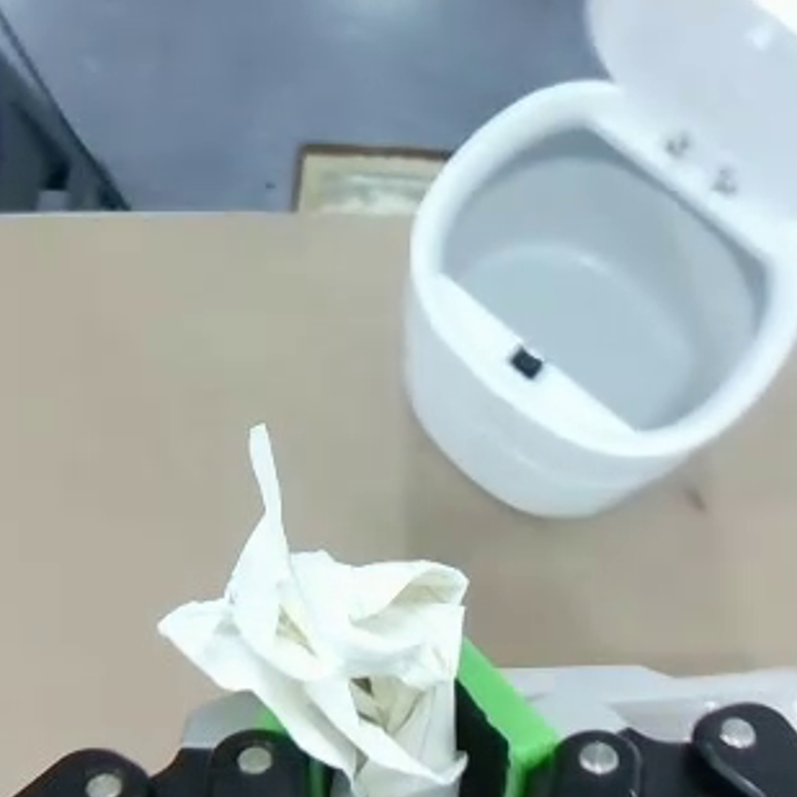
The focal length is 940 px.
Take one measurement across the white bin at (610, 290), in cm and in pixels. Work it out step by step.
Real span ≈ 13.4 cm
Opposite edges: (476, 134), (783, 361)
Span in pixels = sqrt((783 - 476)^2 + (361 - 134)^2) = 382 px
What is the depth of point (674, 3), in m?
0.246
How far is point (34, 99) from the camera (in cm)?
101.4
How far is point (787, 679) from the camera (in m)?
0.326
